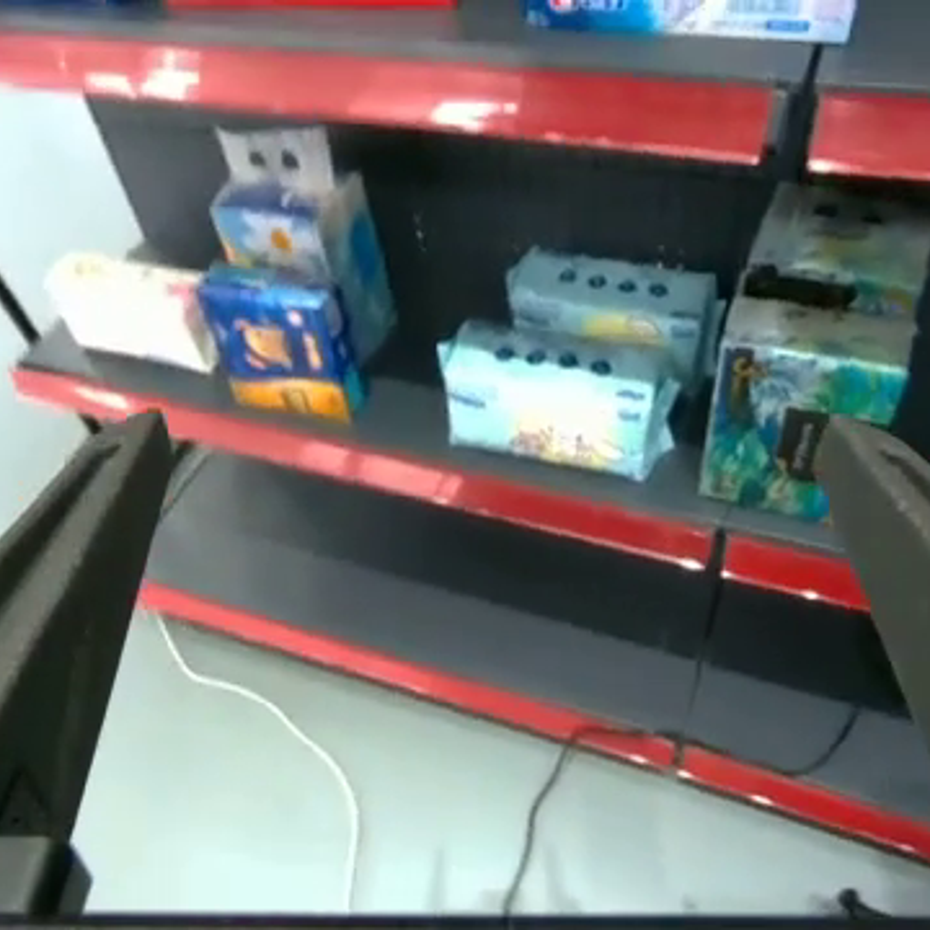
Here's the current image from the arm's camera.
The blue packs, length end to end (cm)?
about 20.8 cm

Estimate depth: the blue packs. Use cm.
about 75.6 cm

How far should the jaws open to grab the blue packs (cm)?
about 10.3 cm

